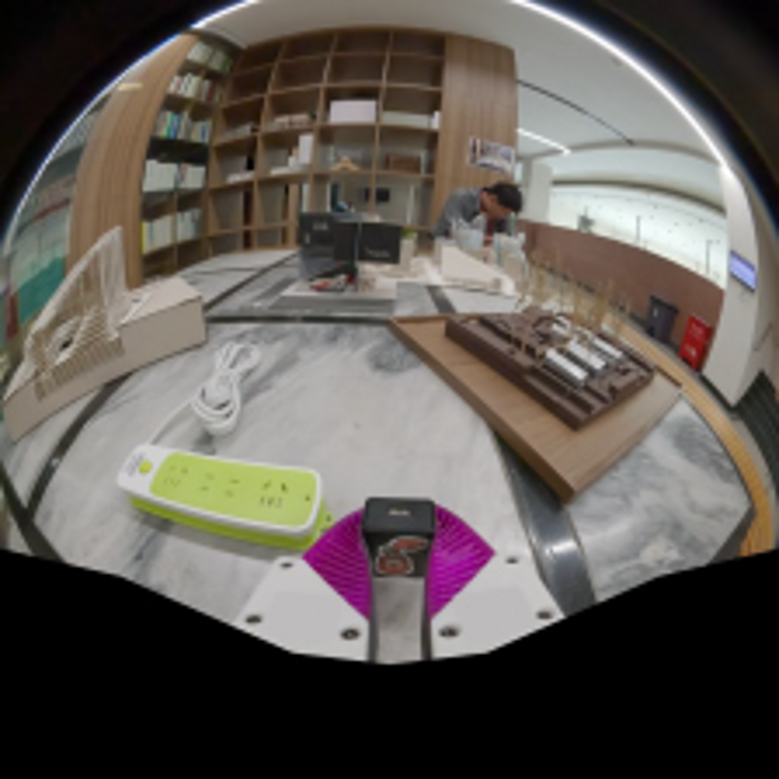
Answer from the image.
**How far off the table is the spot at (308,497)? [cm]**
3.0 cm

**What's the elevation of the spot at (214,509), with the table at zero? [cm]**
3.0 cm

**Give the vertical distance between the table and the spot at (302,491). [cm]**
2.9 cm

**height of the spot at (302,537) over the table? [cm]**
2.1 cm

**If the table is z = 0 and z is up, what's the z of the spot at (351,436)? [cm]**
0.0 cm

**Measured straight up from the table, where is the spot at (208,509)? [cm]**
3.0 cm

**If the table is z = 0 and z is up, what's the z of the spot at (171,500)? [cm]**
3.0 cm

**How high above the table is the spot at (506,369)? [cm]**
1.7 cm

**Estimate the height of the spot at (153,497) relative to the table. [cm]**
3.0 cm

